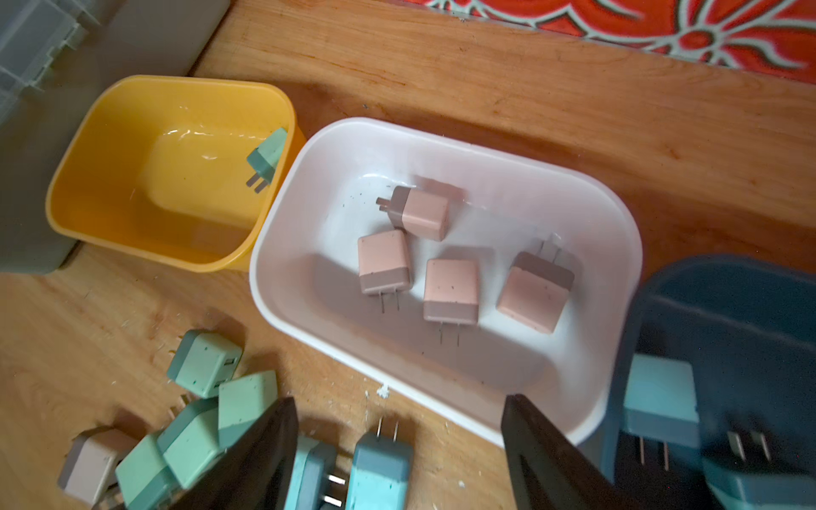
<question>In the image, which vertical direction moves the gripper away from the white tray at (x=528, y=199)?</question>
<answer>Down.</answer>
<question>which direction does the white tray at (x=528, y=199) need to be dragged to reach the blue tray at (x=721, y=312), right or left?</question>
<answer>Right.</answer>
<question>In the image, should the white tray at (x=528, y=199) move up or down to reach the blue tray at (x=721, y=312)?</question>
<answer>Down.</answer>
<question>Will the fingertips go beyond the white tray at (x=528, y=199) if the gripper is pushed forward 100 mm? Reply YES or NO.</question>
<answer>NO.</answer>
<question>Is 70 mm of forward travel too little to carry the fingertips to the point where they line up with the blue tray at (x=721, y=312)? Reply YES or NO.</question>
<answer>YES.</answer>
